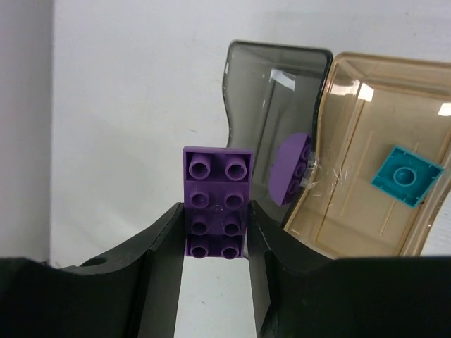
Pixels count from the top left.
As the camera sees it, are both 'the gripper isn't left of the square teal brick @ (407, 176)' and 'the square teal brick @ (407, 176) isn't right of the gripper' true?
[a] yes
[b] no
b
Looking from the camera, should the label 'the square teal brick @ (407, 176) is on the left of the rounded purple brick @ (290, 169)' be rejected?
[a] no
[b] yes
b
